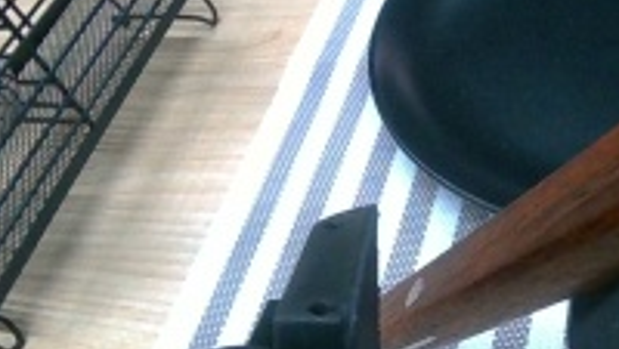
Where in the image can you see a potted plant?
Potted plant not found.
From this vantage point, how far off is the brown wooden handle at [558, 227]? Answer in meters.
0.079
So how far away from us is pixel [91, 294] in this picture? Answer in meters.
0.294
